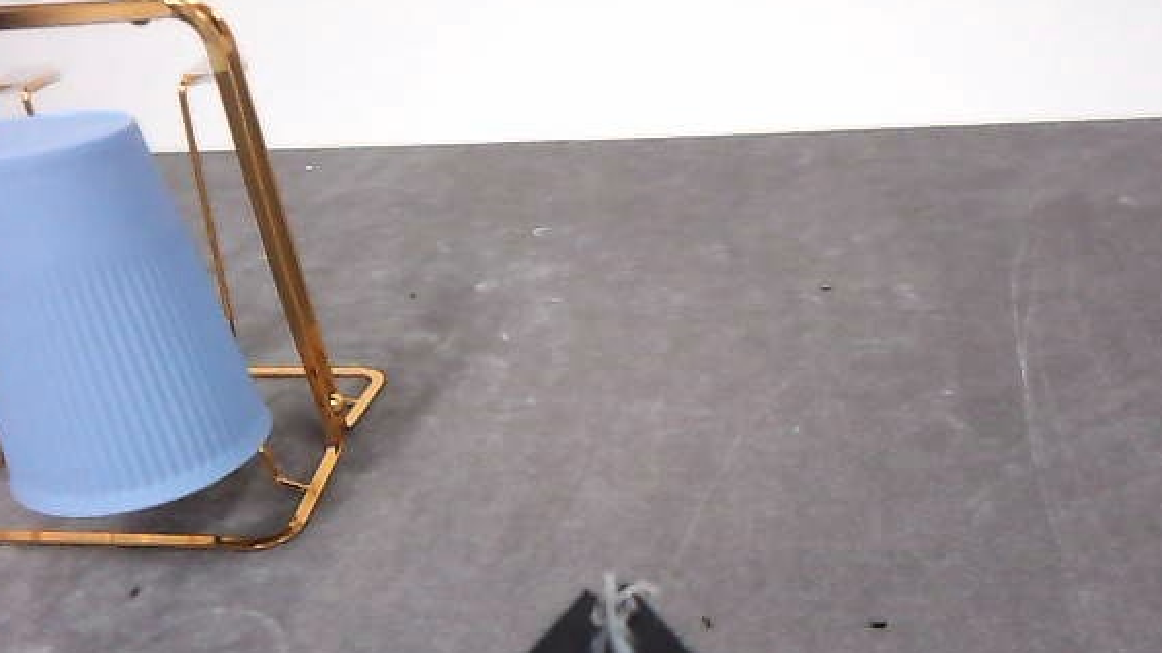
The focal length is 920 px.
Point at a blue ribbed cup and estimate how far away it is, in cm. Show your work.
Location: (120, 389)
Edge pixels: (43, 115), (155, 504)
Apparent size = sqrt((155 - 43)^2 + (504 - 115)^2) = 405 px
Physical size ≈ 11.9 cm
Depth = focal length * physical size / apparent size = 920 * 11.9 / 405 = 27.0 cm
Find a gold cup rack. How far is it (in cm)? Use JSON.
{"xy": [339, 409], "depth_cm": 38.4}
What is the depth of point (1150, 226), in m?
0.524
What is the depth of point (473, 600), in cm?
30.6
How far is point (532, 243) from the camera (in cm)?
56.5
